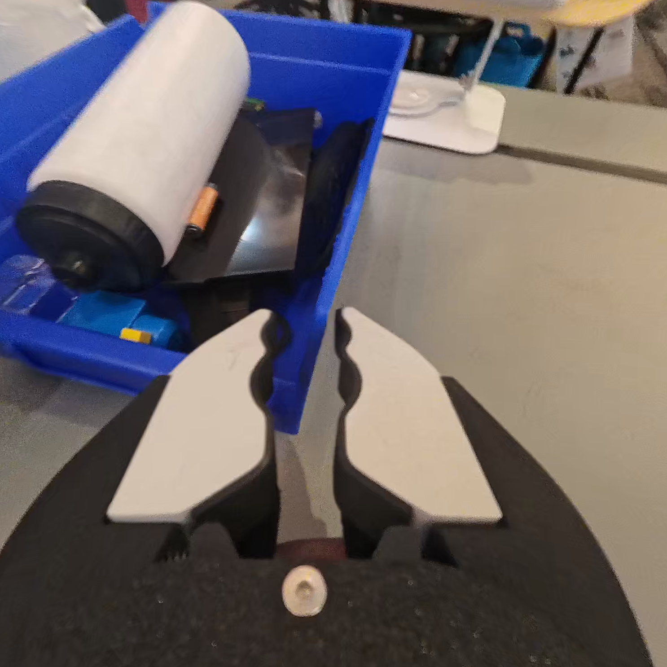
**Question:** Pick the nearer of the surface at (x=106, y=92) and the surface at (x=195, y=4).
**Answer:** The surface at (x=106, y=92) is nearer.

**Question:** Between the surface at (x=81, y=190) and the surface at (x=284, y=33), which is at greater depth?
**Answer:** I think the surface at (x=284, y=33).

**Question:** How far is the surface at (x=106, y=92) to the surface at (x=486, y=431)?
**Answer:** Roughly 24.8 centimeters.

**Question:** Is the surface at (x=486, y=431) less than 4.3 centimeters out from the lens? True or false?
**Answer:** false

